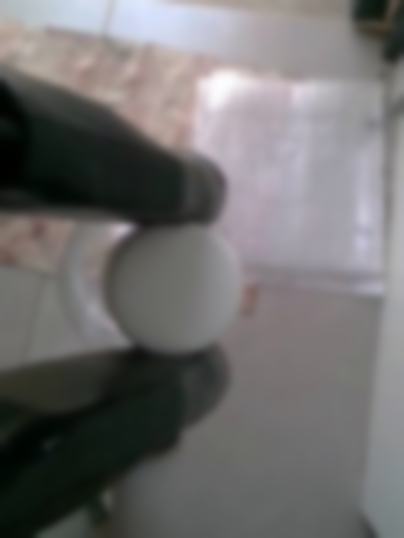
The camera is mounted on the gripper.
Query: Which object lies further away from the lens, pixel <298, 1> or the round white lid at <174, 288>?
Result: Pixel <298, 1>
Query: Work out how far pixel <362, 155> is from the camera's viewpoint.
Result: Approximately 26.0 inches
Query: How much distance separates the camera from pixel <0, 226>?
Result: Approximately 28.2 inches
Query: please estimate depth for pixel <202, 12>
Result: Approximately 29.1 inches
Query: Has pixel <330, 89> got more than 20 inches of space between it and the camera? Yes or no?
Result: Yes
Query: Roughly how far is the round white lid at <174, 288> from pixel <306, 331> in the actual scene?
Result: Approximately 23.0 inches
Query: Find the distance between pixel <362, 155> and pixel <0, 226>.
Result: Approximately 22.2 inches
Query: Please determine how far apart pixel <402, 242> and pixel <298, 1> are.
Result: Approximately 19.2 inches
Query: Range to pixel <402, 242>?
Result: Approximately 22.9 inches
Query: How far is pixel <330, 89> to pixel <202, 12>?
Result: Approximately 10.1 inches
